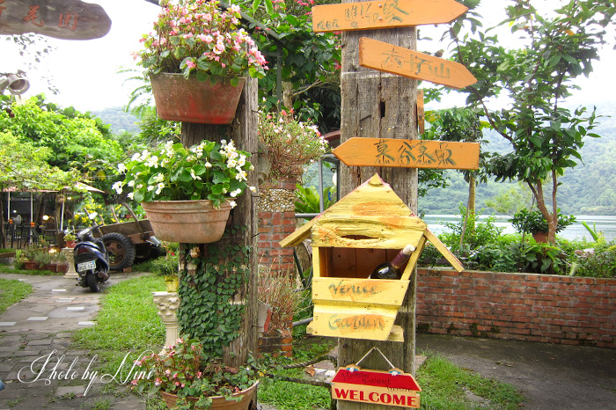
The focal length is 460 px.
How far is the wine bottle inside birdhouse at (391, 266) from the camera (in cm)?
202.2
